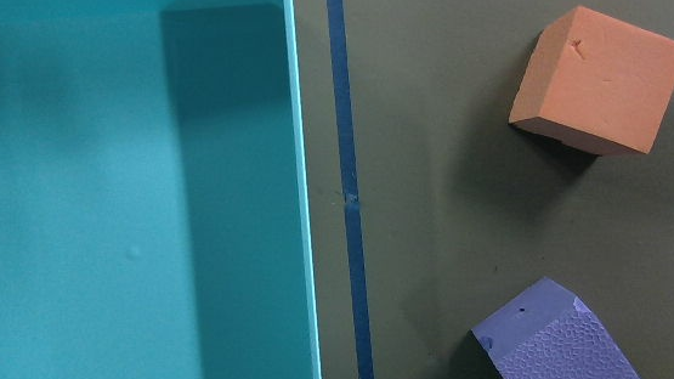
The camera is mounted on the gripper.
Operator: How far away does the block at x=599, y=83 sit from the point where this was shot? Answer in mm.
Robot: Approx. 297 mm
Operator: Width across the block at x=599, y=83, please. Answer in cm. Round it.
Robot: Approx. 8 cm
